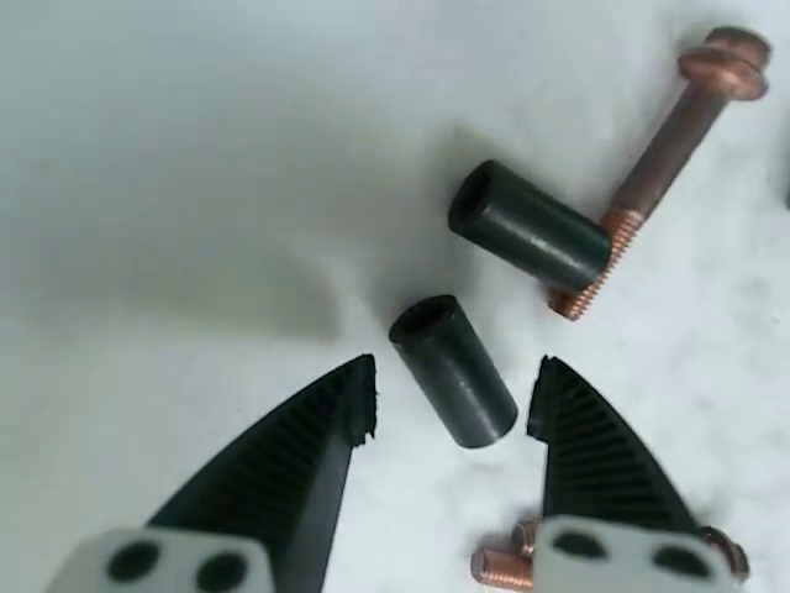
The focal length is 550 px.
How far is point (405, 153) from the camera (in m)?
0.135
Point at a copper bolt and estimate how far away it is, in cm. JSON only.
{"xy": [673, 130], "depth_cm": 14.9}
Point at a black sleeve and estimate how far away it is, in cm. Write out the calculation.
Location: (459, 372)
Endpoints: (414, 306), (498, 439)
Size in the image = sqrt((498 - 414)**2 + (439 - 306)**2) = 157 px
True size ~ 4.2 cm
Depth = focal length * true size / size in the image = 550 * 4.2 / 157 = 14.7 cm
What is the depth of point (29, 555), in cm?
13.4
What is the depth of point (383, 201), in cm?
13.5
